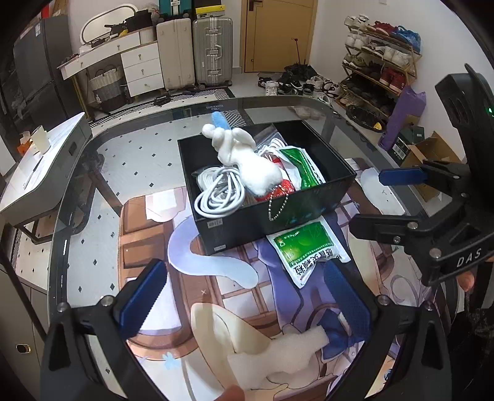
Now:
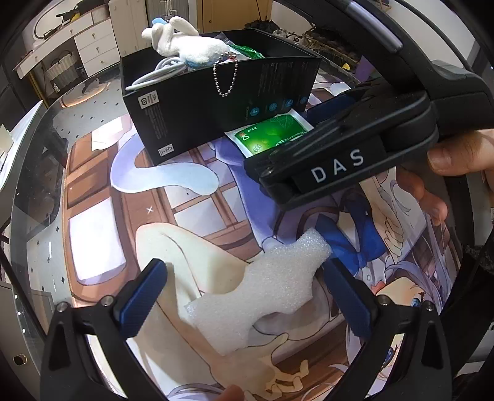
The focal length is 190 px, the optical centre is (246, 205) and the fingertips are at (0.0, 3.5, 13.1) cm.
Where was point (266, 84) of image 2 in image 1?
[307, 203]
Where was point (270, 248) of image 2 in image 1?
[288, 331]
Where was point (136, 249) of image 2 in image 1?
[191, 319]
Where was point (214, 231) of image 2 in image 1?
[251, 315]
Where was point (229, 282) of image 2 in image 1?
[256, 349]
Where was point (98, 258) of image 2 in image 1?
[156, 317]
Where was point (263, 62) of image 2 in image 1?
[308, 191]
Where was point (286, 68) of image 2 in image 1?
[326, 190]
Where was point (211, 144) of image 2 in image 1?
[254, 244]
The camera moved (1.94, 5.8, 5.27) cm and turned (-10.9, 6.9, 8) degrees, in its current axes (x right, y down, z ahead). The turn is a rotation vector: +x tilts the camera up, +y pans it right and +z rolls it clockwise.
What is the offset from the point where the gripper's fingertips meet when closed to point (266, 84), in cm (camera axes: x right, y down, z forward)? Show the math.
In image 1: (307, 203)
Lens distortion: too large to triangulate
Estimated depth ≈ 13.7 cm
Right of the camera ≈ 1.7 cm
Down from the camera ≈ -10.2 cm
From the fingertips = (right, down, depth) − fingertips = (1.7, -10.2, 13.7) − (0.0, 3.5, 13.1) = (1.7, -13.7, 0.6) cm
Between the fingers? no
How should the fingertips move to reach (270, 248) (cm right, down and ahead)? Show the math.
In image 1: (288, 331)
Lens distortion: too large to triangulate
Estimated depth ≈ 12.9 cm
Right of the camera = (x − centre x) × depth / focal length = (270 − 246) × 12.9 / 190 = 1.6 cm
Down from the camera = (y − centre y) × depth / focal length = (248 − 205) × 12.9 / 190 = 2.9 cm
From the fingertips = (right, down, depth) − fingertips = (1.6, 2.9, 12.9) − (0.0, 3.5, 13.1) = (1.6, -0.6, -0.2) cm
Between the fingers? yes
